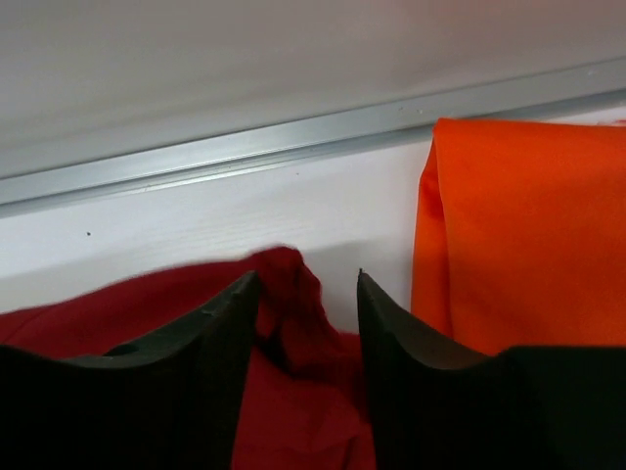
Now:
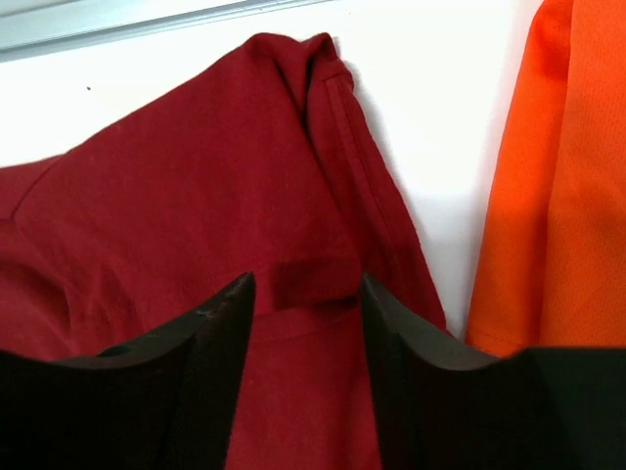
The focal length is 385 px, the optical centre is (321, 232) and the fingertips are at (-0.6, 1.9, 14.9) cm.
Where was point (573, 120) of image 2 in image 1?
[452, 248]
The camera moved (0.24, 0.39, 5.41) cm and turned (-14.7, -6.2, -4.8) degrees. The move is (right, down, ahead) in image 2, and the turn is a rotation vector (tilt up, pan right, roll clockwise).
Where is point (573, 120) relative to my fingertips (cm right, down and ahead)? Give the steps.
Same point in image 1: (452, 248)
Lens distortion: small
Corrected for the turn = (452, 248) rotated by (14.7, 6.2, 4.8) degrees = (506, 160)
Disparity in x = 506 - 573 = -67 px
Pixels from centre = 506 - 321 = 185 px
Depth = (focal length × move right - pixels from centre × move ahead) / disparity = (385 × 0.24 - 185 × 5.41) / (-67) = (92.4 - 1000.85) / (-67) = -908.45 / (-67) = 13.6 cm
Right of the camera = (x - centre x) × depth / focal length = (573 - 321) × 13.6 / 385 = 8.9 cm
Down from the camera = (y - centre y) × depth / focal length = (120 - 232) × 13.6 / 385 = -4.0 cm
Offset = (right, down, depth) - fingertips = (8.9, -4.0, 13.6) - (-0.6, 1.9, 14.9) = (9.5, -5.9, -1.3) cm
Between the fingers? no
